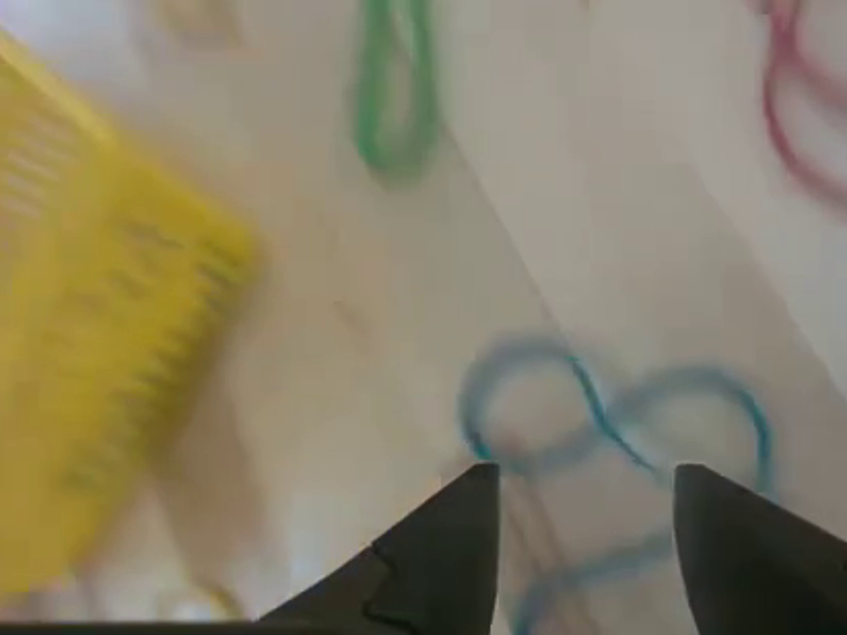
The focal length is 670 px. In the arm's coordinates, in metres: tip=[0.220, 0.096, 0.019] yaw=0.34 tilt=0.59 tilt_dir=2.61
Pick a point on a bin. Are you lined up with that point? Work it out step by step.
Bin: pixel (7, 351)
Spot straight below the gripper: (642, 475)
Gap right in the picture ≈ -0.126 m
Gap up in the picture ≈ 0.025 m
Picture right, in the arm's axes = (cos(yaw), sin(yaw)) = (cos(0.34), sin(0.34)) = (0.943, 0.333)
Picture up, in the arm's axes = (-sin(yaw), cos(yaw)) = (-0.333, 0.943)
Move = gap right × picture right + gap up × picture up = -0.126 × (0.943, 0.333) + 0.025 × (-0.333, 0.943) = (-0.127, -0.018) m
Goal = tip + move = (0.220, 0.096) + (-0.127, -0.018) = (0.093, 0.078) m
Distance to move = √((-0.127)² + (-0.018)²) = 0.128 m
Lined up (within 0.02 m)? 0.128 ≥ 0.02, so no
